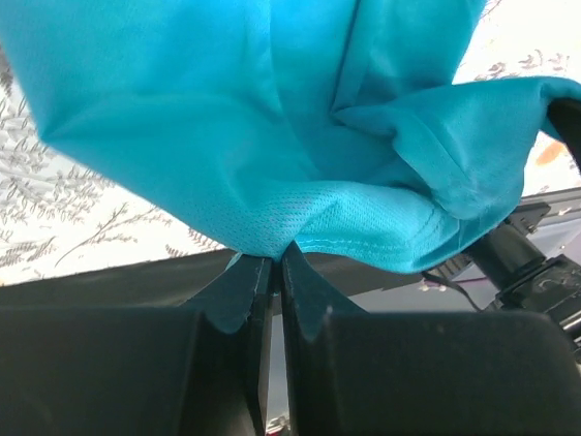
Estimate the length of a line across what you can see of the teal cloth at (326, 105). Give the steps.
Physical span ≈ 21.5 cm
Endpoints: (31, 105), (546, 105)
Apparent span = 546 - 31 = 515 px
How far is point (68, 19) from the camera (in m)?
0.151
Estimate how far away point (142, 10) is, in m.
0.160
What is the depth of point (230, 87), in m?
0.198
